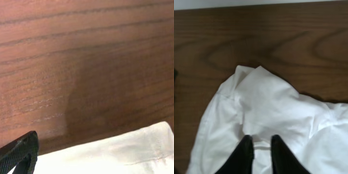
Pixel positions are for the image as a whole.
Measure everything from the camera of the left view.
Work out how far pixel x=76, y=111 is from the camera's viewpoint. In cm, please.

13 cm

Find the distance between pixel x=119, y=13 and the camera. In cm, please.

13 cm

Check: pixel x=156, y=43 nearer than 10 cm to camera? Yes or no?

no

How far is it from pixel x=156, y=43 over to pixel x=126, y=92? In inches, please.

2 in

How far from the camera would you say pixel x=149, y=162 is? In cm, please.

11 cm

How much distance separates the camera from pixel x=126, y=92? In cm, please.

12 cm

